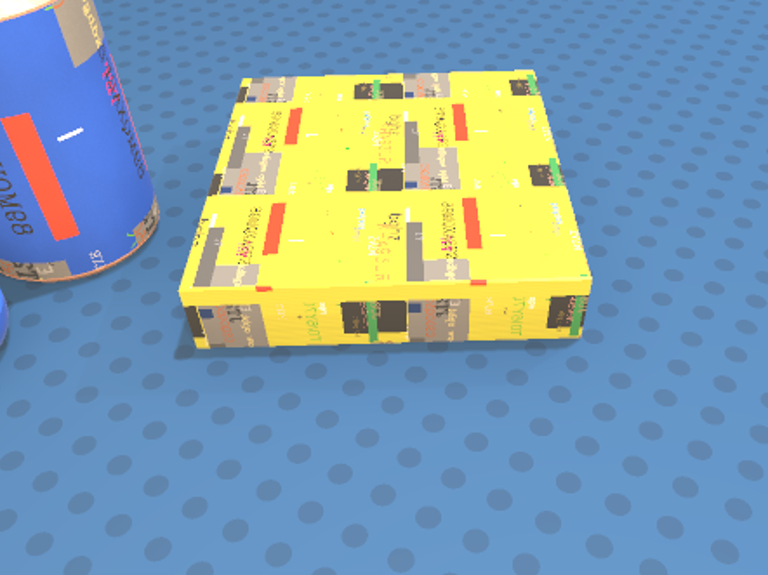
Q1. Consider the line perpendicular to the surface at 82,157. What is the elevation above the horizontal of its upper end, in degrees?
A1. 0

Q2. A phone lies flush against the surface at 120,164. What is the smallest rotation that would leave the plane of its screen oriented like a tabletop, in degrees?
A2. 90

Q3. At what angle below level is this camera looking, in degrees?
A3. 42

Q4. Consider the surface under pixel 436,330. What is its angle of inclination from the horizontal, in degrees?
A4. 90

